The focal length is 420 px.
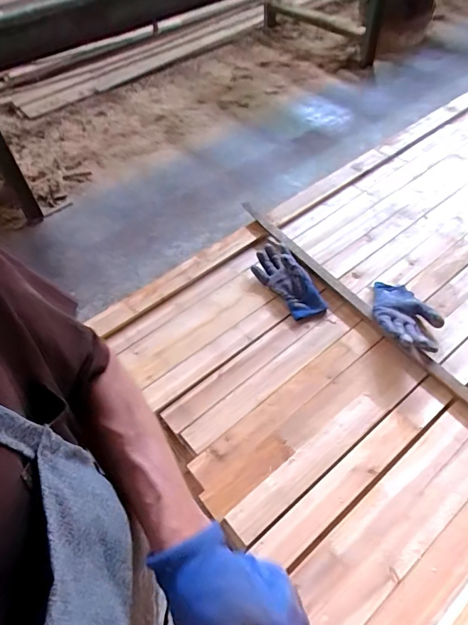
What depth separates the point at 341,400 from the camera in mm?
820

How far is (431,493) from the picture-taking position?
71.4 centimetres

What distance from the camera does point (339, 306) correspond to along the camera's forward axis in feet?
3.142

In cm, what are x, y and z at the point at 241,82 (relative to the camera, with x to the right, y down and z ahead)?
(4.5, -137.1, 251.2)

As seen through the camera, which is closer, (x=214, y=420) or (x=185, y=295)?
(x=214, y=420)

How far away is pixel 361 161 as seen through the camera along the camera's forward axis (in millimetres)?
1215

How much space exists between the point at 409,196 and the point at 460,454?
2.326 ft

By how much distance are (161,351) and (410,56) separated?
2056 millimetres

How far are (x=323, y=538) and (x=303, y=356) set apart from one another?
34.2cm

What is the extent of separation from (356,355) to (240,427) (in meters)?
0.290

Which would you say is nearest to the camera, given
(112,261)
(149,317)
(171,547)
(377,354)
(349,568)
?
(171,547)

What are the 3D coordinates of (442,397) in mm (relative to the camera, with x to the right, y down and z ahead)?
(407, 166, 823)

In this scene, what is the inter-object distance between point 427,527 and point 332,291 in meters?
0.504

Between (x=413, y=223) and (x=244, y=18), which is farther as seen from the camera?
(x=244, y=18)

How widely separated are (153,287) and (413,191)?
2.526 ft

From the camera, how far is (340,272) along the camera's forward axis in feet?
3.482

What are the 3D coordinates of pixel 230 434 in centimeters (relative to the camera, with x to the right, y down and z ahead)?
(-0.6, 23.1, 79.6)

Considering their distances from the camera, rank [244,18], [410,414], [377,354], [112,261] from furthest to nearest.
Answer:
[244,18] > [112,261] > [377,354] > [410,414]

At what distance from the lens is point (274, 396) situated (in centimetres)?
83.9

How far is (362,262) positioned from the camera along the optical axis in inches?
41.40

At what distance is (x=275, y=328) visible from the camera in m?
0.935

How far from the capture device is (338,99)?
88.14 inches

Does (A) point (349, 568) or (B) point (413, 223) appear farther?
(B) point (413, 223)
